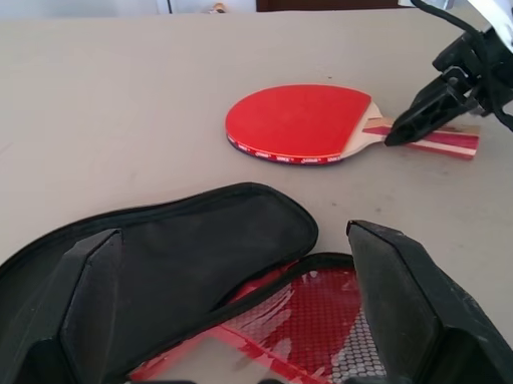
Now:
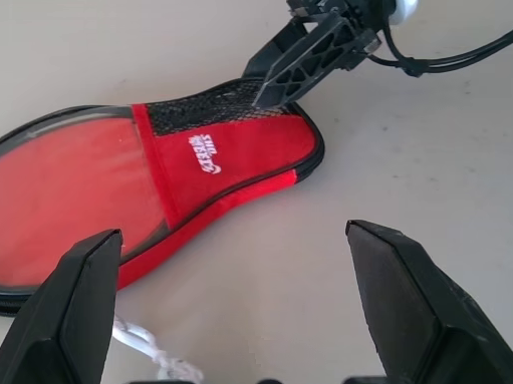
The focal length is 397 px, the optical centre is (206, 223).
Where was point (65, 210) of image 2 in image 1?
hidden
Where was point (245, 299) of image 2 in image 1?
[243, 374]
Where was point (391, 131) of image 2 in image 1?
[365, 202]
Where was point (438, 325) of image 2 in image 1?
on the gripper
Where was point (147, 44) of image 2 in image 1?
[138, 134]
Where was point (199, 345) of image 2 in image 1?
out of view
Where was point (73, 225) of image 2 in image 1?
hidden
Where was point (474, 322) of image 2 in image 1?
on the gripper
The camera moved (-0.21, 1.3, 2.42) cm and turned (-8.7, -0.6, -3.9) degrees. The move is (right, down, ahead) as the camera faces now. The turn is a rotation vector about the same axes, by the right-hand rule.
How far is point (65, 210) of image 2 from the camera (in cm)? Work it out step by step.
Same point in image 1: hidden, so can't triangulate
Depth by eye ~ 28.7 cm
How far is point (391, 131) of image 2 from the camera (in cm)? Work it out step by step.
Same point in image 1: (365, 202)
Lens distortion: small
Without the rotation = (365, 202) rotated by (8.7, 0.6, 3.9) degrees = (376, 152)
Disparity in y = 152 - 131 = 21 px
Pixels from centre = 152 - 223 = -71 px
Depth = (focal length * move down - pixels from centre * move ahead) / disparity = (397 * 1.3 - (-71) * 2.42) / 21 = (516.1 - (-171.82)) / 21 = 687.92 / 21 = 32.8 cm
